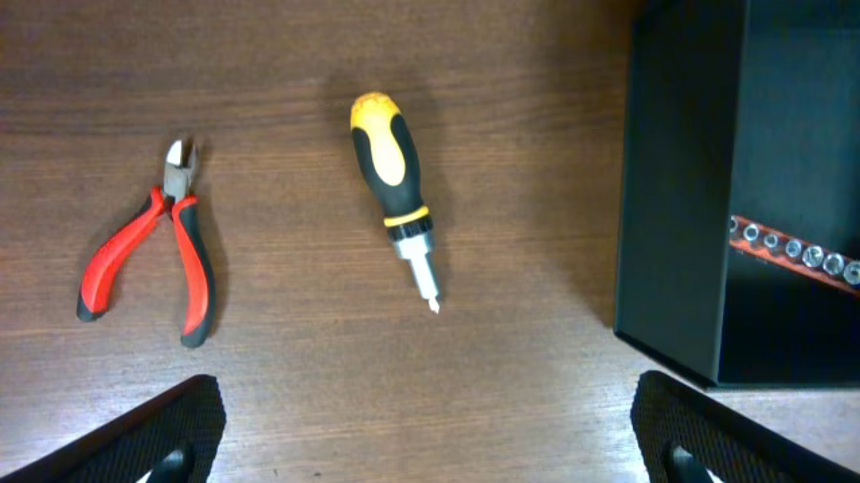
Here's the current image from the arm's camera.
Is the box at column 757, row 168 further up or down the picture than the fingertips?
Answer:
up
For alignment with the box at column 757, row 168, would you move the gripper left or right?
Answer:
right
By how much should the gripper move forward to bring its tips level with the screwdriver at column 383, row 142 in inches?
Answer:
5.6 in
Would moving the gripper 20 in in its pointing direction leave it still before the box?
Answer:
no
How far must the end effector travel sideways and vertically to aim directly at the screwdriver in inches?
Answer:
0.9 in to the left / 0.9 in up
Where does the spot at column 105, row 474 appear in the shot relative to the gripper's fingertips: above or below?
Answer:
below
